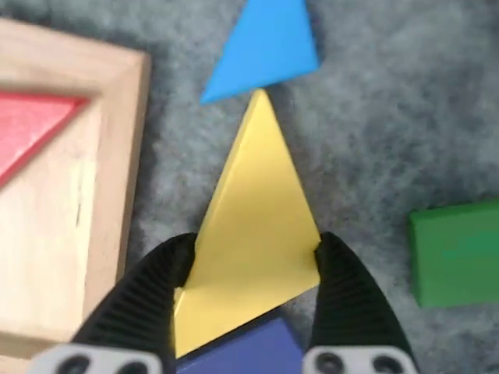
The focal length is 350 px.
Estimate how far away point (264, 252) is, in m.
0.112
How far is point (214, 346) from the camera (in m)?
0.132
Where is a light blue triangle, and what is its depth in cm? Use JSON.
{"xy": [269, 50], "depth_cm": 9.4}
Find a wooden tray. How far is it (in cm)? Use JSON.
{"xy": [65, 206], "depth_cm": 11.6}
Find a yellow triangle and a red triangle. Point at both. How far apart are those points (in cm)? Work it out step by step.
Yellow triangle: at (257, 241), depth ~ 11.1 cm
Red triangle: at (32, 118), depth ~ 9.9 cm
Offset across the image ~ 7.3 cm
Depth offset = 11.1 - 9.9 = 1.2 cm
Straight-line distance = sqrt(offset across the image**2 + depth offset**2) = sqrt(7.3**2 + 1.2**2) = 7.4 cm
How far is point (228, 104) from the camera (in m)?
0.107
